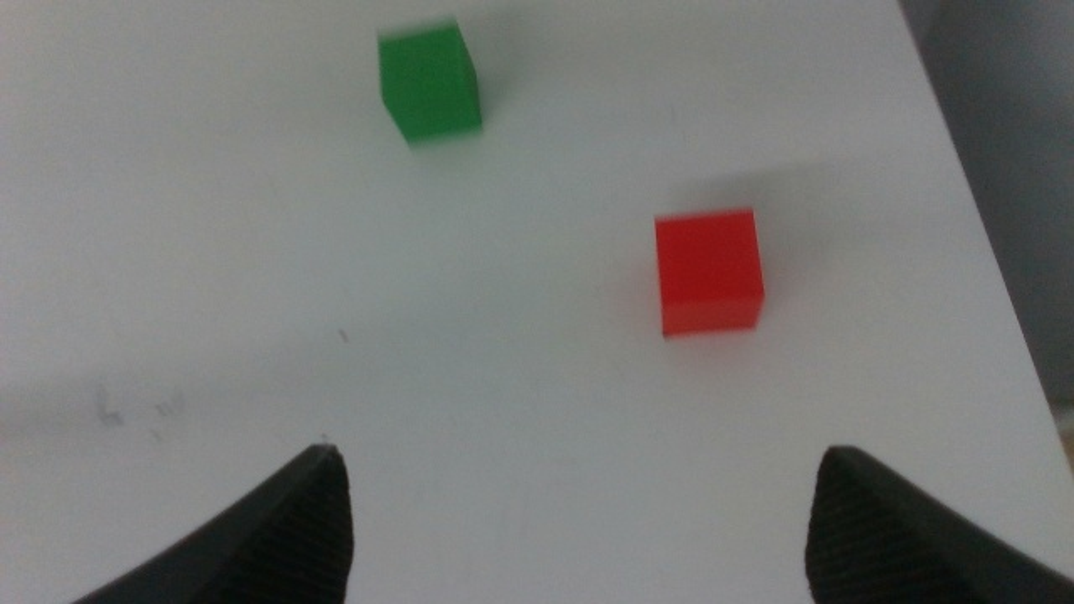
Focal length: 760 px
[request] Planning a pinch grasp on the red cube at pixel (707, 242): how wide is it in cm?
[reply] 4.8 cm
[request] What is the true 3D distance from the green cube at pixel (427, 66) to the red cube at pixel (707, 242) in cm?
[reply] 19.8 cm
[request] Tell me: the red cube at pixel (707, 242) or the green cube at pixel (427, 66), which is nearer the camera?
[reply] The red cube
